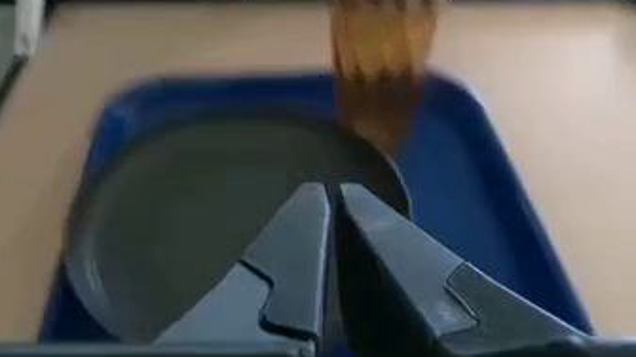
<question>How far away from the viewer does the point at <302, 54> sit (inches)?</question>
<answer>26.5</answer>
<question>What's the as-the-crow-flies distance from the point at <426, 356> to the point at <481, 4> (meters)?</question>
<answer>0.766</answer>
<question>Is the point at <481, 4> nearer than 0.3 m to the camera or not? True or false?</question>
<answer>False</answer>
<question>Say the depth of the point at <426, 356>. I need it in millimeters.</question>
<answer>66</answer>
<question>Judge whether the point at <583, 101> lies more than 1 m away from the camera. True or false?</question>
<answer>False</answer>
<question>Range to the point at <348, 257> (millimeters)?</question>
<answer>94</answer>
